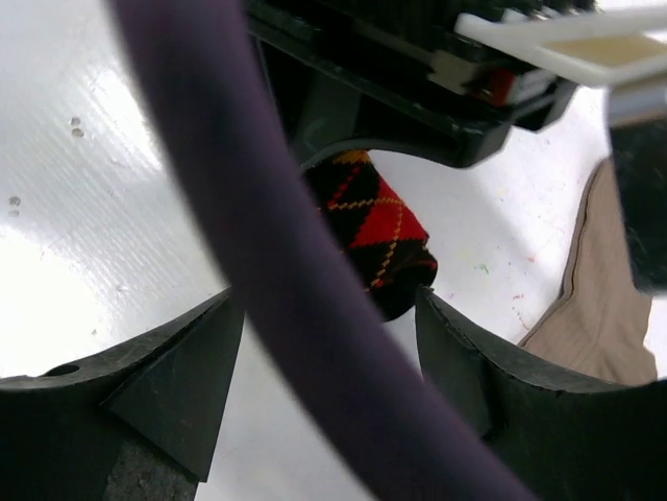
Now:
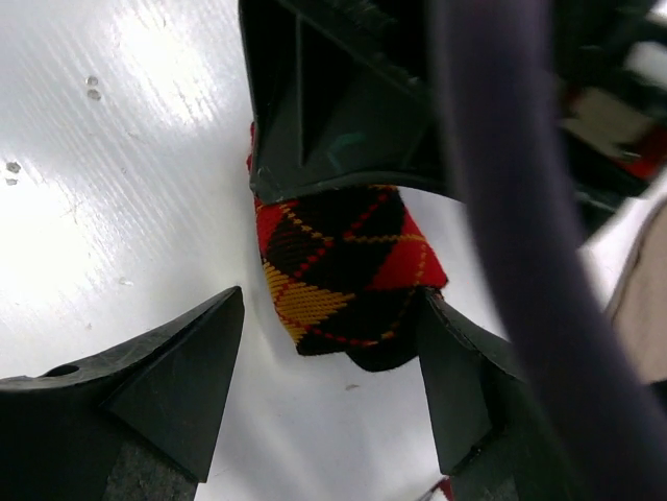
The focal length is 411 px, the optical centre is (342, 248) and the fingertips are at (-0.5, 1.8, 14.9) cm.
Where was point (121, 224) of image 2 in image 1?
[112, 239]
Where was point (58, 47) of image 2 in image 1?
[44, 97]
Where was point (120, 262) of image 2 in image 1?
[115, 272]
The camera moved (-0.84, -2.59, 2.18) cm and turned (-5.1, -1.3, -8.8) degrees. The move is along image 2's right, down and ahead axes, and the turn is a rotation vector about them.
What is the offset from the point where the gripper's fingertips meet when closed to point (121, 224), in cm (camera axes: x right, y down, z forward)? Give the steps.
Match in image 1: (112, 239)
Lens distortion: small
Corrected for the turn = (112, 239) rotated by (5.1, 1.3, 8.8) degrees = (129, 168)
Disparity in y = 168 - 224 = -56 px
Pixels from centre = 168 - 248 = -80 px
Depth = (focal length * move down - pixels from centre * move ahead) / disparity = (411 * (-2.59) - (-80) * 2.18) / (-56) = (-1064.49 - (-174.4)) / (-56) = -890.09 / (-56) = 15.9 cm
Right of the camera = (x - centre x) * depth / focal length = (121 - 342) * 15.9 / 411 = -8.5 cm
Down from the camera = (y - centre y) * depth / focal length = (224 - 248) * 15.9 / 411 = -0.9 cm
From the fingertips = (right, down, depth) - fingertips = (-8.5, -0.9, 15.9) - (-0.5, 1.8, 14.9) = (-8.0, -2.7, 1.0) cm
Between the fingers? no
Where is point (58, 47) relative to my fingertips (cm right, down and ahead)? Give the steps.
Match in image 1: (44, 97)
Lens distortion: small
Corrected for the turn = (44, 97) rotated by (5.1, 1.3, 8.8) degrees = (76, 12)
Disparity in y = 12 - 47 = -35 px
Pixels from centre = 12 - 248 = -236 px
Depth = (focal length * move down - pixels from centre * move ahead) / disparity = (411 * (-2.59) - (-236) * 2.18) / (-35) = (-1064.49 - (-514.48)) / (-35) = -550.01 / (-35) = 15.7 cm
Right of the camera = (x - centre x) * depth / focal length = (58 - 342) * 15.7 / 411 = -10.8 cm
Down from the camera = (y - centre y) * depth / focal length = (47 - 248) * 15.7 / 411 = -7.7 cm
From the fingertips = (right, down, depth) - fingertips = (-10.8, -7.7, 15.7) - (-0.5, 1.8, 14.9) = (-10.3, -9.5, 0.8) cm
Between the fingers? no
